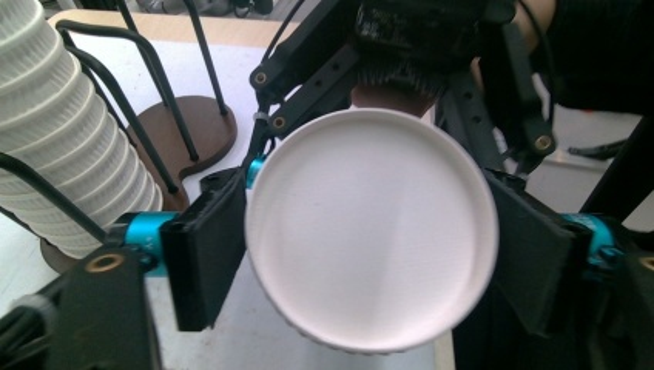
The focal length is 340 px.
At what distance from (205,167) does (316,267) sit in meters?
0.257

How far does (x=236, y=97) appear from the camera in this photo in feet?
1.238

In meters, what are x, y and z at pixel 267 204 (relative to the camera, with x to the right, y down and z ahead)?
(-0.014, 0.005, 0.078)

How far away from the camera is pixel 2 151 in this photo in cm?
15.7

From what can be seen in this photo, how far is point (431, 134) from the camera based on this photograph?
0.081m

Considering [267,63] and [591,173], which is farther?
[591,173]

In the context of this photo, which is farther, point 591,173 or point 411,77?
point 591,173

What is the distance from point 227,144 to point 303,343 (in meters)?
0.190

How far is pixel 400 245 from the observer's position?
0.078 m

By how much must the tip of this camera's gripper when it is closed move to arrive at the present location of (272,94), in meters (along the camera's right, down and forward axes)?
(-0.033, -0.046, 0.031)

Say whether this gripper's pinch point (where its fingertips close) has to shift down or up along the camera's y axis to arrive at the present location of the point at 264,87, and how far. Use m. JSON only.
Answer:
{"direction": "up", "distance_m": 0.049}

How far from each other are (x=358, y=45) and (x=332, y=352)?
182mm

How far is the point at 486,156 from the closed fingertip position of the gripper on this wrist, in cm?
5.5

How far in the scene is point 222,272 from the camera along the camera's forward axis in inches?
3.19

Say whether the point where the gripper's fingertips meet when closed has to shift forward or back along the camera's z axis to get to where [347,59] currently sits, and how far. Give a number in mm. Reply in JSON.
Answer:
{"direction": "forward", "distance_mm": 23}

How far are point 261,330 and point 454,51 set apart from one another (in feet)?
0.648

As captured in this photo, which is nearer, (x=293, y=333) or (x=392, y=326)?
(x=392, y=326)

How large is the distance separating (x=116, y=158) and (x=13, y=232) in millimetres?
144

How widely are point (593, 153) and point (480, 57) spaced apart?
4.486 ft

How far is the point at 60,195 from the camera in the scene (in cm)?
17.7

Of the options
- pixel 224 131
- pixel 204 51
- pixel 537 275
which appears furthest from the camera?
pixel 224 131

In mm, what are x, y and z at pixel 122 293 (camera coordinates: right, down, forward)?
(-35, 19, 57)

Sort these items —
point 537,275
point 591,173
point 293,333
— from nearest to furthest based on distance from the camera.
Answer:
1. point 537,275
2. point 293,333
3. point 591,173

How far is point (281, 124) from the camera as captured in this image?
0.139 meters

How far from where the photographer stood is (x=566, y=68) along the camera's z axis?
23.2 cm

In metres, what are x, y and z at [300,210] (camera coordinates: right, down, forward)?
(-0.006, 0.006, 0.079)

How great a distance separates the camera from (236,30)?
0.493m
